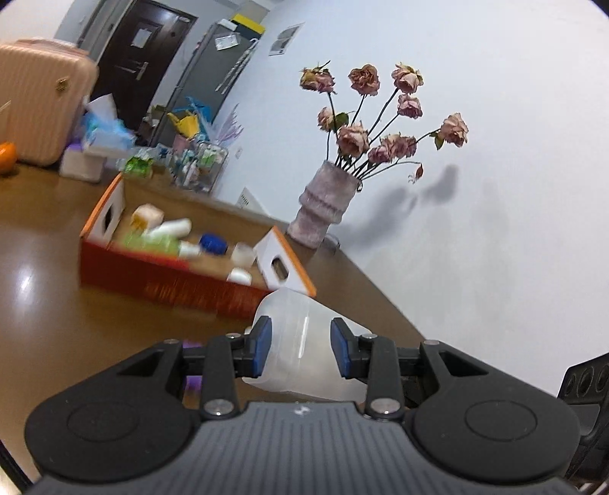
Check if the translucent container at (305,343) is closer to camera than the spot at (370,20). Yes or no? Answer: yes
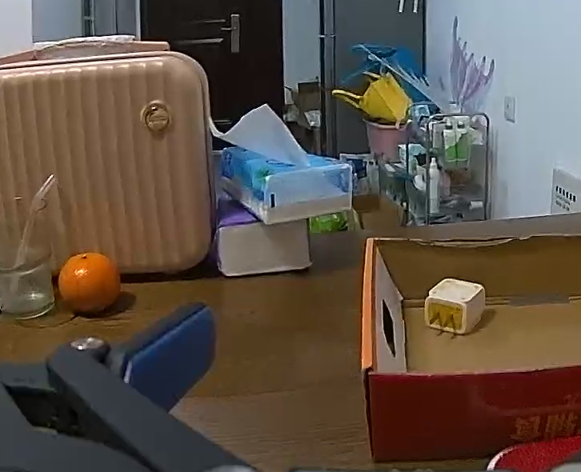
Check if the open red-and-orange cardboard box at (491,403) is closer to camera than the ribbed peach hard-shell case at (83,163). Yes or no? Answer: yes
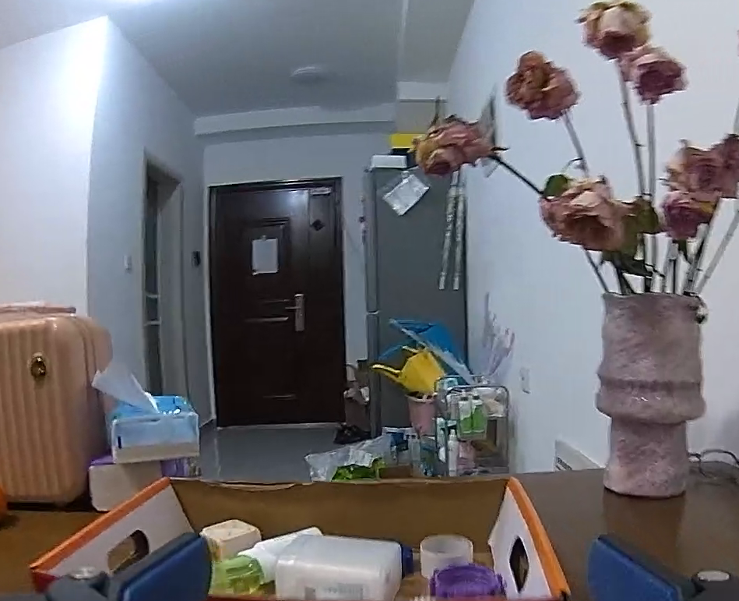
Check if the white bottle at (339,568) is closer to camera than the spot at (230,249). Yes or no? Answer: yes
